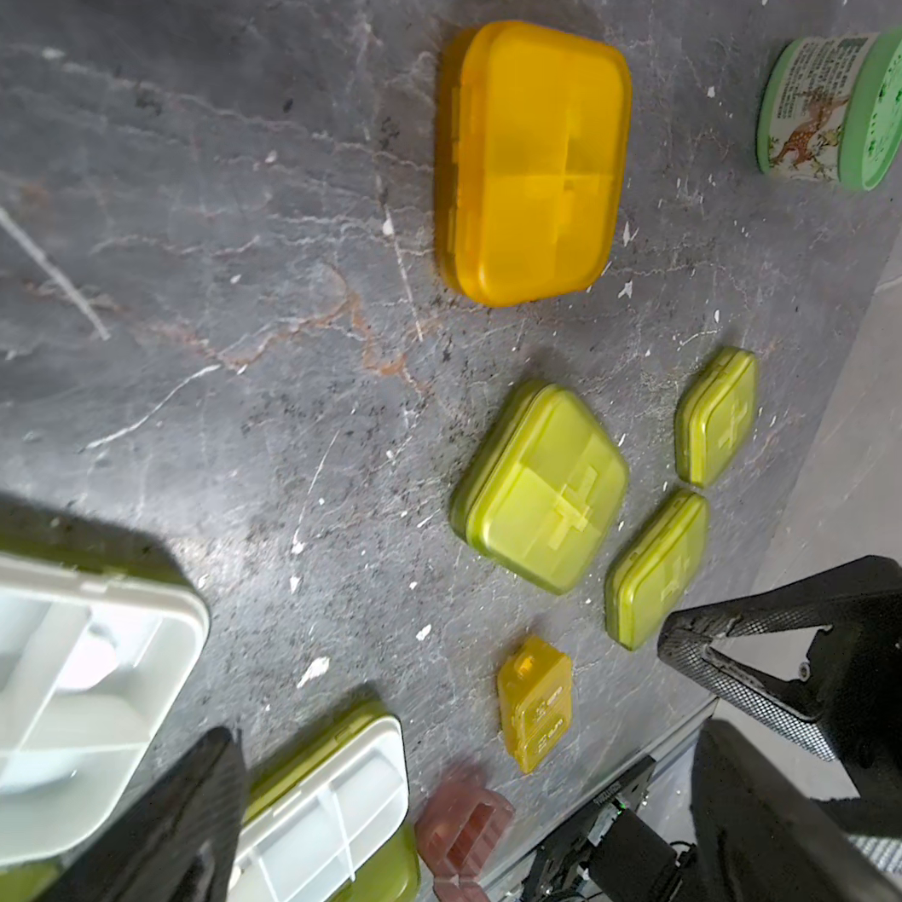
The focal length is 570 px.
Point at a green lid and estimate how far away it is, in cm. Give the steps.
Location: (546, 481)
Edge pixels: (501, 564), (589, 411)
Span in pixels = sqrt((589 - 501)**2 + (564 - 411)**2) = 177 px
True span ~ 6.7 cm
Depth = focal length * true span / span in pixels = 570 * 6.7 / 177 = 21.6 cm
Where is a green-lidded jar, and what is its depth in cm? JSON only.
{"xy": [841, 94], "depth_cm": 26.3}
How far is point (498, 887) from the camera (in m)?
0.401
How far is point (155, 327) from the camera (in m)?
0.127
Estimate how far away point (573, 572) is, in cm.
26.6
